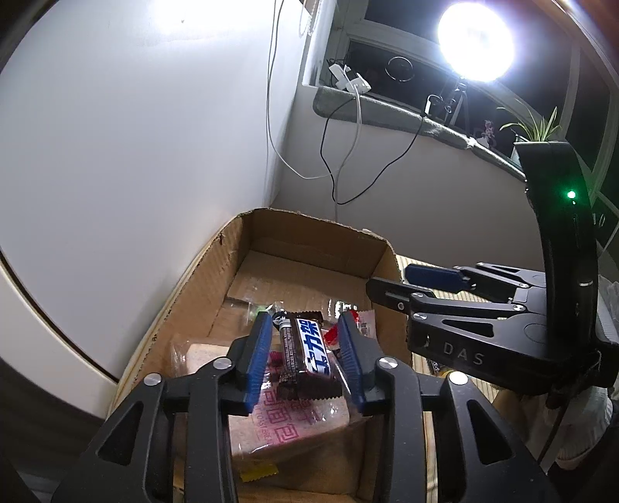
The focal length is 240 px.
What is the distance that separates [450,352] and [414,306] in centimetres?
3.8

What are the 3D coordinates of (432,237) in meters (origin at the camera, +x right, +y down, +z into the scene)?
(0.396, -0.060, 0.663)

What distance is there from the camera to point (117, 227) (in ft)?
0.432

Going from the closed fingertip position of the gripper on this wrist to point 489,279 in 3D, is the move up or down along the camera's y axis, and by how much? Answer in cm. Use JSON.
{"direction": "up", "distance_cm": 2.0}

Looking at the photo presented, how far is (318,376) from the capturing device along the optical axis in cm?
12.6

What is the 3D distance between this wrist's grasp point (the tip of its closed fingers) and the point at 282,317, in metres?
0.052

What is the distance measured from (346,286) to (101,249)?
243mm

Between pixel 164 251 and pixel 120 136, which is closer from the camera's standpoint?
pixel 120 136

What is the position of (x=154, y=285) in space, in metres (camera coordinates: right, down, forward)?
(-0.146, 0.028, 0.196)

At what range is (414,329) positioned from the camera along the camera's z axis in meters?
0.094

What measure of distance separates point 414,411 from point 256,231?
0.810ft

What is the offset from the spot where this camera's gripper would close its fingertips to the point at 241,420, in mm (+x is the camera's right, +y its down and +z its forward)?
(-35, 55, -25)

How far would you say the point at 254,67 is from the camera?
245mm

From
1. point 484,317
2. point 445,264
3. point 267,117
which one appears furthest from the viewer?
point 445,264

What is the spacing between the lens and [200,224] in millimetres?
270

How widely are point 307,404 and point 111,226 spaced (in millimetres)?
177

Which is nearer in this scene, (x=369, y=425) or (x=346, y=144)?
(x=369, y=425)

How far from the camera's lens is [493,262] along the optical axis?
661 millimetres

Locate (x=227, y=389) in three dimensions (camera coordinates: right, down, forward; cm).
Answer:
(-2.6, 4.5, 6.8)

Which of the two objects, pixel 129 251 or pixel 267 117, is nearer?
pixel 129 251

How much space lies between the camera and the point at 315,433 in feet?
0.375

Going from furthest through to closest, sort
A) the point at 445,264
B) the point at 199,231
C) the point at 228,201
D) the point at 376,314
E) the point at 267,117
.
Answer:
1. the point at 445,264
2. the point at 267,117
3. the point at 228,201
4. the point at 199,231
5. the point at 376,314

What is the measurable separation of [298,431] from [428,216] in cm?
66.6

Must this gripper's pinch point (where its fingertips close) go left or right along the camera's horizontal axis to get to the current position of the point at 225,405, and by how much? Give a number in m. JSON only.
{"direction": "left", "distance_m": 0.026}

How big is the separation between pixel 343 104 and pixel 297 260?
423 millimetres

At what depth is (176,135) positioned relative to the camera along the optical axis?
16.8cm

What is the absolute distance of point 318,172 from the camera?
1.992ft
